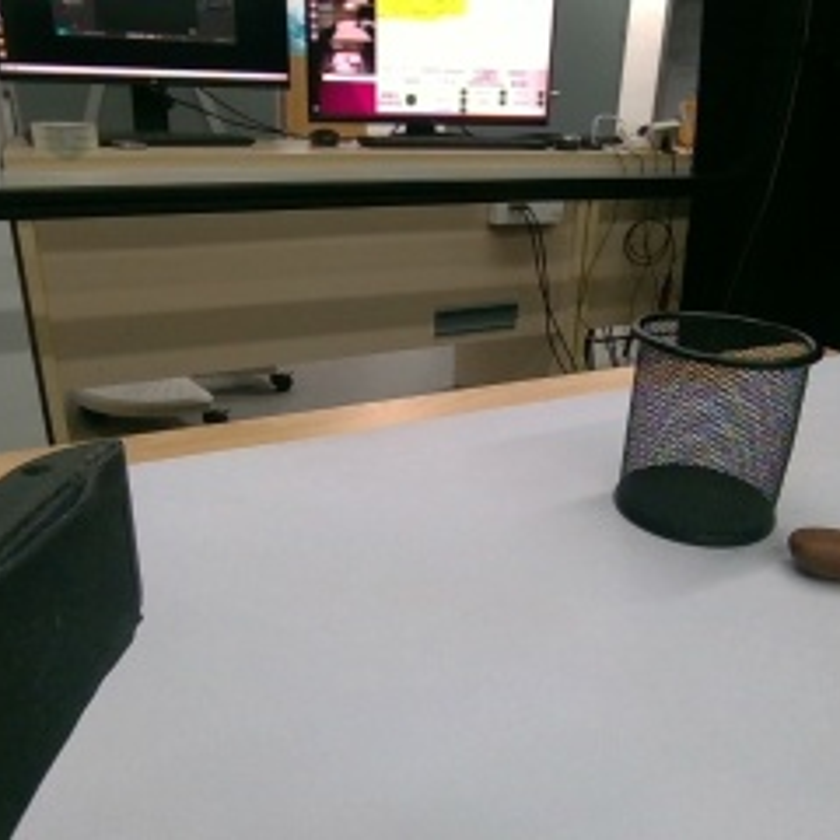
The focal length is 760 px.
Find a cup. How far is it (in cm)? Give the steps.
Location: (719, 362)
Edges: (632, 409), (788, 448)
Apparent size = √((788 − 632)² + (448 − 409)²) = 161 px
True size ≈ 7.4 cm
Depth = focal length × true size ÷ apparent size = 760 × 7.4 ÷ 161 = 34.9 cm
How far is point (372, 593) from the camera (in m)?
0.330
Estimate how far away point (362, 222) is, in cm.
152.9
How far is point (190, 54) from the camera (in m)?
1.631
